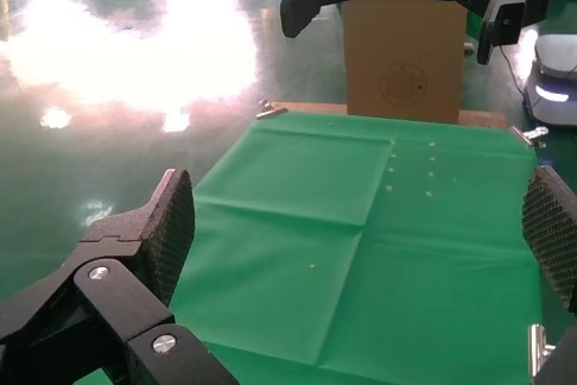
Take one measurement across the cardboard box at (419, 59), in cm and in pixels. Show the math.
Actual span: about 35.2 cm
Opposite edges: (344, 54), (462, 62)
Span in pixels = sqrt((462 - 344)^2 + (62 - 54)^2) = 118 px
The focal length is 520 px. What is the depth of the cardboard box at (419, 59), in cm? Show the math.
Depth = focal length * actual span / span in pixels = 520 * 35.2 / 118 = 155.1 cm
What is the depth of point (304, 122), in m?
1.058
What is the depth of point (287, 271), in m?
0.726
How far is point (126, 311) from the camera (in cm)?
9.5
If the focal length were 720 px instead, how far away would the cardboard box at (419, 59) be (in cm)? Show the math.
Depth = focal length * actual span / span in pixels = 720 * 35.2 / 118 = 214.8 cm
